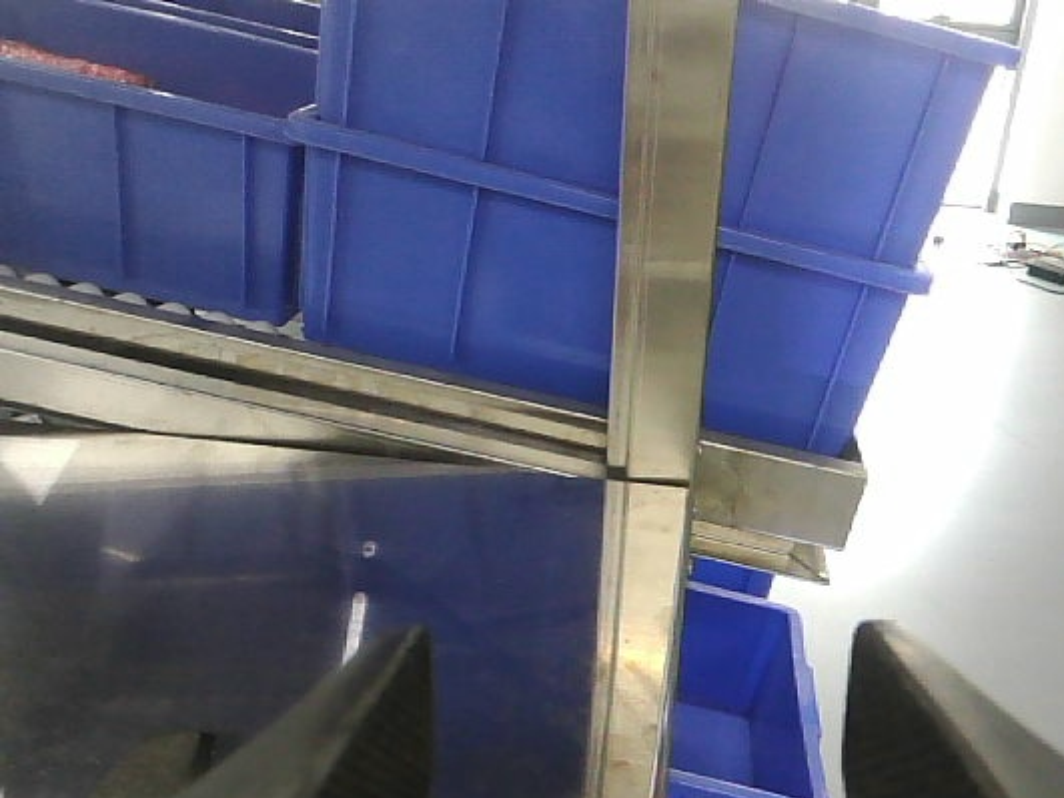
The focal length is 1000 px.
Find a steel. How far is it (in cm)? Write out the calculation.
Pixel: (678, 39)
Opposite edges: (620, 236), (714, 242)
Span in the image = √((714 - 620)² + (242 - 236)²) = 94 px
Real span ≈ 6.1 cm
Distance from the camera = focal length · real span / span in the image = 1000 · 6.1 / 94 = 64.9 cm
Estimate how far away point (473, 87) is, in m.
0.70
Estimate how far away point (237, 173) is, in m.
0.78
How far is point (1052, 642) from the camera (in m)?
2.08
